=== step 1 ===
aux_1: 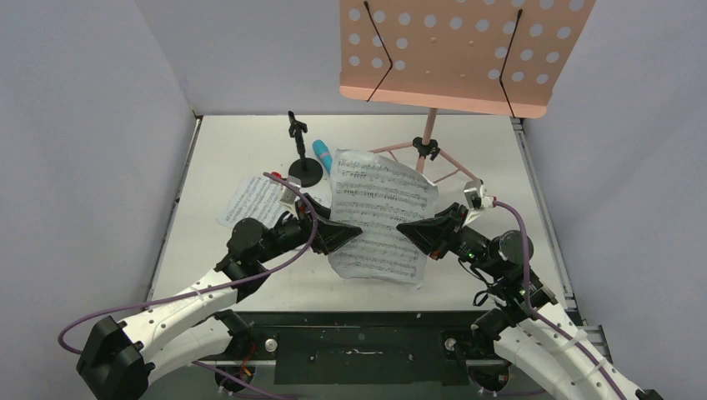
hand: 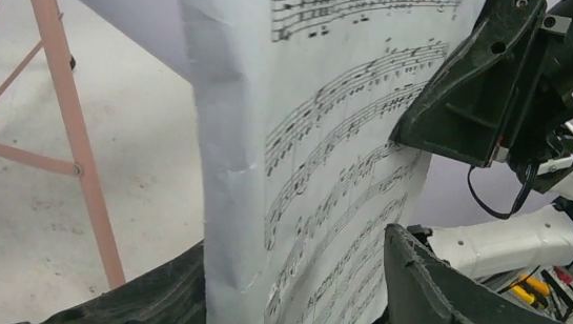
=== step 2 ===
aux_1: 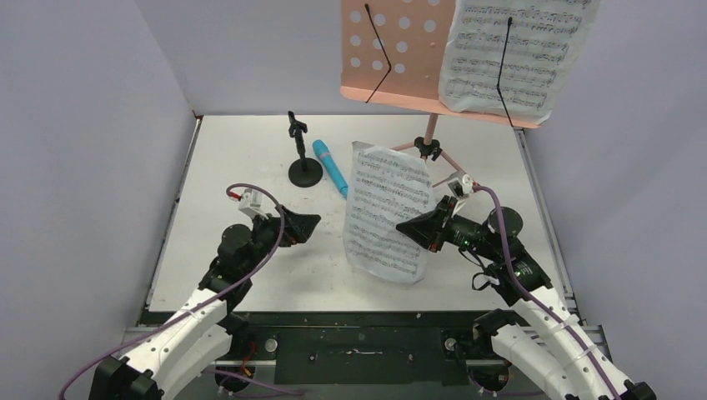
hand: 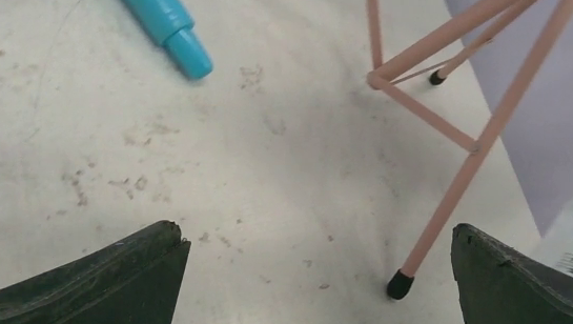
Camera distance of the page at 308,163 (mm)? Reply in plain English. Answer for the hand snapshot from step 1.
About 122 millimeters.
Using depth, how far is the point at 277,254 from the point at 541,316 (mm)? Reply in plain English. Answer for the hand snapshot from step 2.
About 285 millimeters, straight-line.
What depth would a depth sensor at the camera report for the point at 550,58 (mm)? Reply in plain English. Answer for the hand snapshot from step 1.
That's 298 millimeters.
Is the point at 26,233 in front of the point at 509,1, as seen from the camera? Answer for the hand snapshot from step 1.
No
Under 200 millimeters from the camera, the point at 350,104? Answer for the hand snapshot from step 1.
Yes
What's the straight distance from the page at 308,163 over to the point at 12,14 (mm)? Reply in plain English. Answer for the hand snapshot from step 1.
Roughly 660 millimeters.
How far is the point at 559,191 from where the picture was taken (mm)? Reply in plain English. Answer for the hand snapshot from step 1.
416 millimeters.
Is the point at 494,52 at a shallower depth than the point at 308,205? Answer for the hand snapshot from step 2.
No
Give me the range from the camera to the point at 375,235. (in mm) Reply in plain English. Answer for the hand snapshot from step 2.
It's 439 millimeters away.
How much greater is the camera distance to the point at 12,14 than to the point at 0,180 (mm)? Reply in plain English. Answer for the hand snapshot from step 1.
That's about 186 millimeters.
